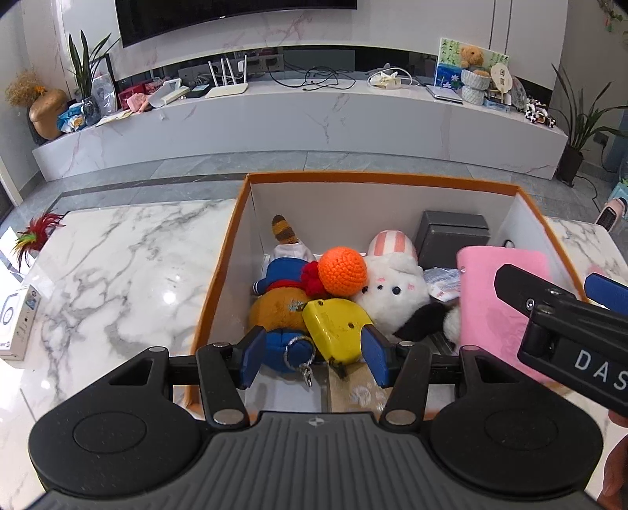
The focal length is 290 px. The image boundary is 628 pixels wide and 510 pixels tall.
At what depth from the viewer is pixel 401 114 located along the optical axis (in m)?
1.147

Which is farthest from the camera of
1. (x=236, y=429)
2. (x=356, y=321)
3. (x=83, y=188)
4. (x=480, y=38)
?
(x=83, y=188)

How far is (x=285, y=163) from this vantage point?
4.175 ft

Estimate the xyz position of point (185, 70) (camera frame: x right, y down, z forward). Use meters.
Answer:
(-0.684, -1.011, 1.202)

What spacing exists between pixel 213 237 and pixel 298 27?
4.262 ft

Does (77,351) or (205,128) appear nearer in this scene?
(77,351)

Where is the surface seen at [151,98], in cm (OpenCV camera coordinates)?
(-81.4, -81.1, 112.9)

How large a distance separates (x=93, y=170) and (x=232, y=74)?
1076 mm

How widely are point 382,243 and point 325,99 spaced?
109.3 cm

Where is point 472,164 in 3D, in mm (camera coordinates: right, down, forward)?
(819, -502, 1304)

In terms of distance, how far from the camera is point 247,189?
25.7 centimetres

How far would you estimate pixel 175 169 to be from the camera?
129.1 cm

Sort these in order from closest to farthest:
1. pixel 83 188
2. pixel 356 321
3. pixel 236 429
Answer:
pixel 236 429
pixel 356 321
pixel 83 188

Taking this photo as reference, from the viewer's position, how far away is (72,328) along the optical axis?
274 mm

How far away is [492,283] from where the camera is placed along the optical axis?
0.557 ft

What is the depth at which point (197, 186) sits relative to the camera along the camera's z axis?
1.174 metres

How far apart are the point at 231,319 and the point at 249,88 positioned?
51.53 inches

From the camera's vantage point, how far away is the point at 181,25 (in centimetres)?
96.2

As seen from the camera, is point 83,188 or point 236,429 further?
point 83,188

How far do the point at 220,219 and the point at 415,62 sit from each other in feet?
4.711

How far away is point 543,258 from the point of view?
171 mm

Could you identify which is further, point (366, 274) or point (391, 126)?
point (391, 126)

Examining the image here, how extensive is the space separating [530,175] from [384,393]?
1.680 meters
